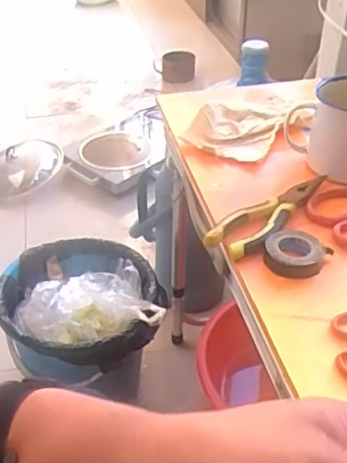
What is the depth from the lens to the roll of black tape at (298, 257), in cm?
55.1
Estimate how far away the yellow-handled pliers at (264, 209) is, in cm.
61.0
